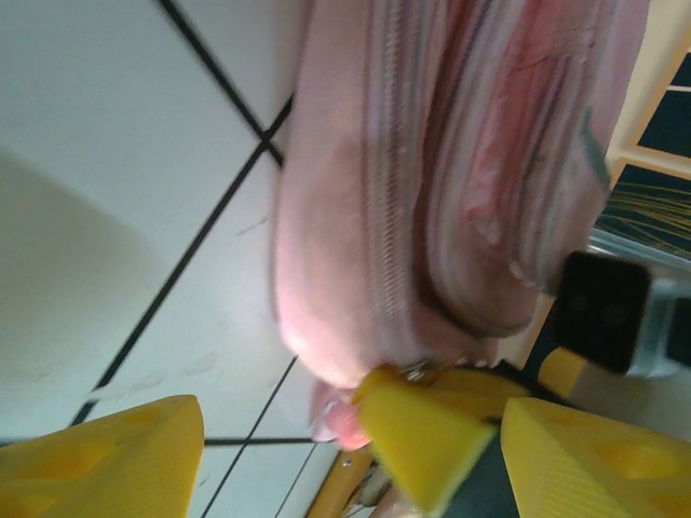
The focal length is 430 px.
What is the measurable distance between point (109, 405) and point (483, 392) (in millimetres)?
118

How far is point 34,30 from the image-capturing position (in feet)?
0.234

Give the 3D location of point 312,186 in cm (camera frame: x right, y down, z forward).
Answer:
(-0.9, -2.3, 12.9)

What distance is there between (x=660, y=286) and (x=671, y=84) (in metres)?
0.473

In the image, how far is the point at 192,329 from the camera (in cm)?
13.6

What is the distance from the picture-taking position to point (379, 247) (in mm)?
124

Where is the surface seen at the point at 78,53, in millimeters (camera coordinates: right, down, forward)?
(-49, -38, 78)

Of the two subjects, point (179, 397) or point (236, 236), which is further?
point (236, 236)

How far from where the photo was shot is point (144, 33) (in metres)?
0.087

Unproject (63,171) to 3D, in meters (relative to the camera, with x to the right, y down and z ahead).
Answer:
(-0.056, -0.018, 0.084)

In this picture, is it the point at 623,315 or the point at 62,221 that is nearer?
the point at 62,221

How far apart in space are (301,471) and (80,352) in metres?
0.218

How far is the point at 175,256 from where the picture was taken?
118 mm

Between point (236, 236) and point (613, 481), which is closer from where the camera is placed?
point (613, 481)

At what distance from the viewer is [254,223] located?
141mm

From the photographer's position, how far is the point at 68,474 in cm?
6.8

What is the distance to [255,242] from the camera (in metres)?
0.145

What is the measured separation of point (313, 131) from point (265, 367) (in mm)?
107

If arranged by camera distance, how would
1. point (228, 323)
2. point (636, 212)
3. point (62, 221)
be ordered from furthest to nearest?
point (636, 212) → point (228, 323) → point (62, 221)

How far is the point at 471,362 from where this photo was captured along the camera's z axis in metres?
0.171

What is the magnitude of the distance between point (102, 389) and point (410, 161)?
10.4cm

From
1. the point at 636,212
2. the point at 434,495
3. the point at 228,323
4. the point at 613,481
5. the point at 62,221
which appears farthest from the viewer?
the point at 636,212

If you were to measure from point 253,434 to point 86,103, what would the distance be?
6.47 inches
